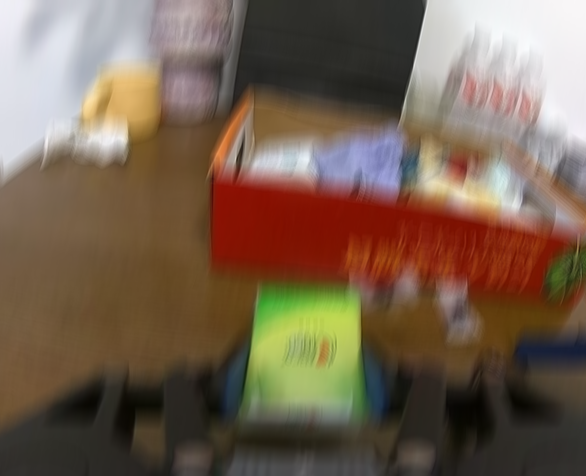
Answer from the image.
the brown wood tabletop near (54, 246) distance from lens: 25 cm
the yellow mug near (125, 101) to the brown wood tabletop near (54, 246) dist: 27 cm
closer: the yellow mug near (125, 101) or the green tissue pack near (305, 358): the green tissue pack
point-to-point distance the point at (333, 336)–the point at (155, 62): 64 cm
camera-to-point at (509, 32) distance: 56 cm
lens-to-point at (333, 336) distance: 15 cm
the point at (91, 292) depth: 22 cm
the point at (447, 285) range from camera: 26 cm
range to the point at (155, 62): 61 cm
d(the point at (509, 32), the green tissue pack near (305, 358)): 73 cm
